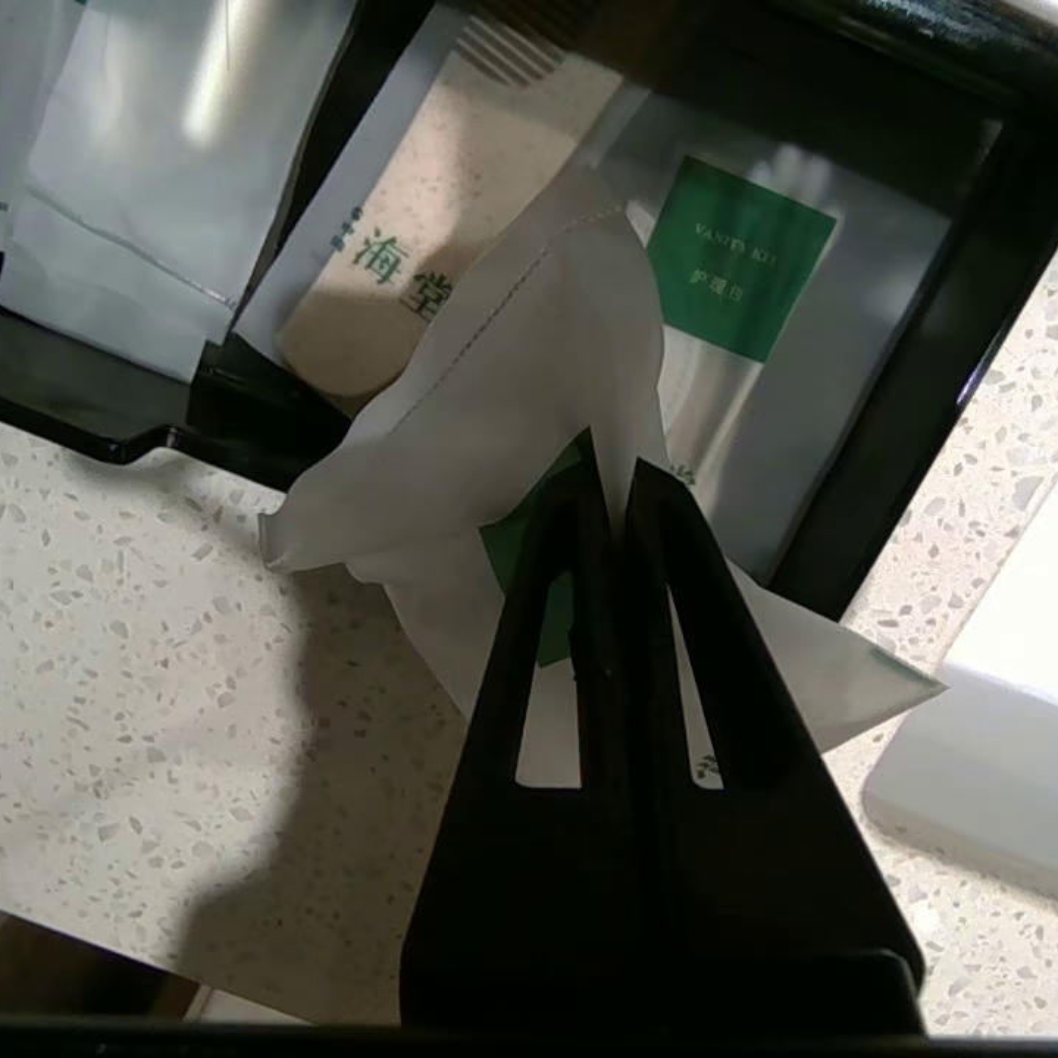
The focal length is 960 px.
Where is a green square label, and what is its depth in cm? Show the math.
Position in the image: (736, 244)
Edge pixels: (697, 337), (761, 187)
Size in the image = √((761 − 697)² + (337 − 187)²) = 163 px
Physical size ≈ 2.8 cm
Depth = focal length × physical size / size in the image = 960 × 2.8 / 163 = 16.5 cm
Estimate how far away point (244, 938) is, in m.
0.274
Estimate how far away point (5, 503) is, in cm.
23.0
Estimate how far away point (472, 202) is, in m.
0.176
